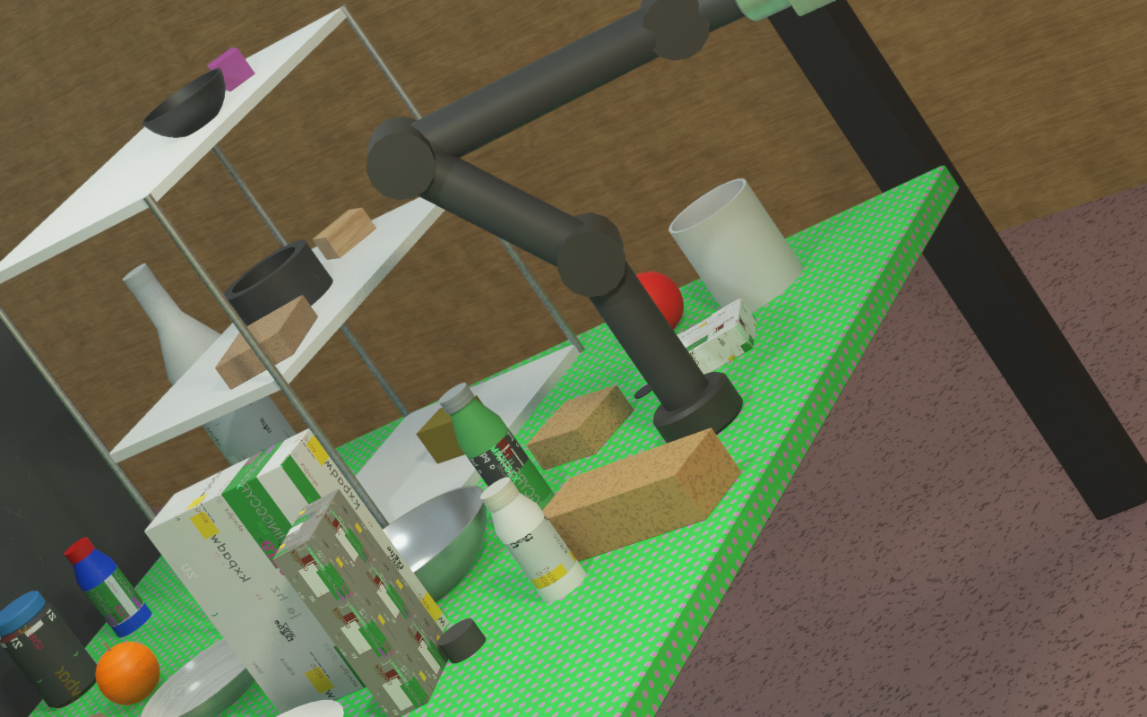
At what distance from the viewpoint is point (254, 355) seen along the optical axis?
325.6 centimetres

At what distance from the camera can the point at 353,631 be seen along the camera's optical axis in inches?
113.28

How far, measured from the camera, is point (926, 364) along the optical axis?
5734mm

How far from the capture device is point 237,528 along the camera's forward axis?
9.791ft

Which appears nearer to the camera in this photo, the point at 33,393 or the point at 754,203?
the point at 754,203

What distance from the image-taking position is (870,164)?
459.7 cm

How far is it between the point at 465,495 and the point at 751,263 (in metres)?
0.359

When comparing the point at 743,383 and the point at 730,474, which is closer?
the point at 730,474

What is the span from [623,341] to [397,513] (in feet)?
1.463

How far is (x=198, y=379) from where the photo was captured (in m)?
3.404

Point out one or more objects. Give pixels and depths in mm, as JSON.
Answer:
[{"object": "bottle", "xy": [532, 541], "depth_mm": 2904}, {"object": "jar", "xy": [46, 650], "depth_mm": 3525}]

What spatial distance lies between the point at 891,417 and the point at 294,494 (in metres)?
2.775

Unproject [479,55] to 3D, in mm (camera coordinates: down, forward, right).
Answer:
(-577, 6573, -178)

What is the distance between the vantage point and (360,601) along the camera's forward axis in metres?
2.874

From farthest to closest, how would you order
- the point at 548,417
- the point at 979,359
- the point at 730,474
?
the point at 979,359 > the point at 548,417 > the point at 730,474

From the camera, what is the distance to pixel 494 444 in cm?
310.9

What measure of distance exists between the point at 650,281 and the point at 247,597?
0.583m

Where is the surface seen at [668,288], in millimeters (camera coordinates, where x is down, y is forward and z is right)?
(-69, 3381, 93)
